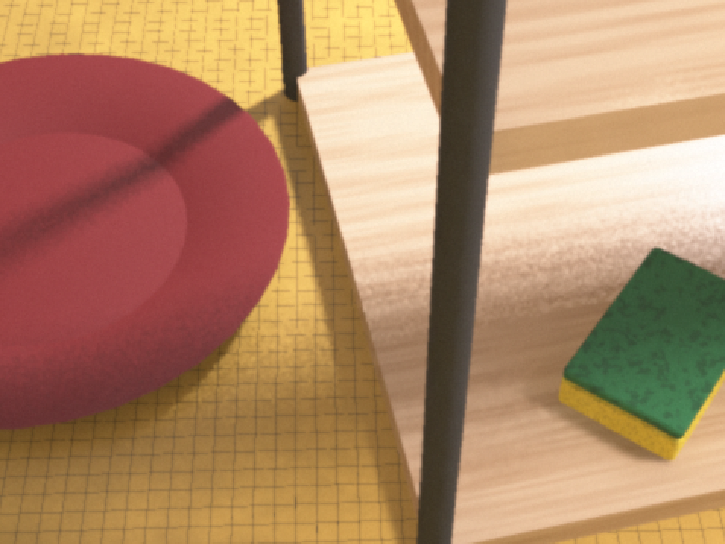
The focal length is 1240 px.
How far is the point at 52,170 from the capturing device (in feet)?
2.170

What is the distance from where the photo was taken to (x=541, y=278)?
23.43 inches

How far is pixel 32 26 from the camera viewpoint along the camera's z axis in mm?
744

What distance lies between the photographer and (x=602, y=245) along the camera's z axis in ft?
1.995

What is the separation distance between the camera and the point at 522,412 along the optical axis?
1.793 ft

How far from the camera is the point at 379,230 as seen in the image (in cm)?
61.6

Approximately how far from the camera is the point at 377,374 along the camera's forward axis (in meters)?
0.576

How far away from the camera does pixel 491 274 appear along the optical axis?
1.959 feet
